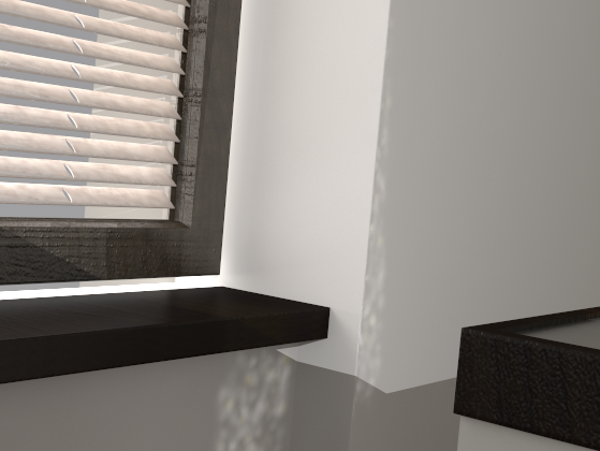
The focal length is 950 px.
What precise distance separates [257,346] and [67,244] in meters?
0.30

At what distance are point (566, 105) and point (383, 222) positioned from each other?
66 cm

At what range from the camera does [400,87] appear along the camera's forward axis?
1.43 metres

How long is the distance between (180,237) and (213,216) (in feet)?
0.25

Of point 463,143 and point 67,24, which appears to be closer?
point 67,24

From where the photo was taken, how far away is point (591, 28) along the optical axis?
1962mm

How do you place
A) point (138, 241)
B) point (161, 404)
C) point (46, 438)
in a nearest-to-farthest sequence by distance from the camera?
point (46, 438), point (161, 404), point (138, 241)

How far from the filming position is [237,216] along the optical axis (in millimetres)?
1567

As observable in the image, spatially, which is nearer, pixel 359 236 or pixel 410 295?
pixel 359 236

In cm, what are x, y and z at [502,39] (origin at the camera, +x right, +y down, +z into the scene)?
(35, -32, 167)

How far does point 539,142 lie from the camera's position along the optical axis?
183 centimetres

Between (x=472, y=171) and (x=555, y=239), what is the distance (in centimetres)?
39

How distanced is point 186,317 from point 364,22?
0.52m

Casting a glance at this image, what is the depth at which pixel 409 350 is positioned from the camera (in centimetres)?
153

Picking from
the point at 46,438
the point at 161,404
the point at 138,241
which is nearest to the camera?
the point at 46,438

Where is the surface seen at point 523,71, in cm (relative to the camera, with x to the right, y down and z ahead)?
(41, -28, 174)

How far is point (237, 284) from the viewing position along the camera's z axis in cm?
157

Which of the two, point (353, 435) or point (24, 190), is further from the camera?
point (353, 435)

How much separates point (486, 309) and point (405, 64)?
1.71 ft

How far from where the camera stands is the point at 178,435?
1297mm

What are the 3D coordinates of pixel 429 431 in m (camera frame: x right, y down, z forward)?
(0.22, 0.35, 1.61)

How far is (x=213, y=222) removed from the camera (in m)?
1.53

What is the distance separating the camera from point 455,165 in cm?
158
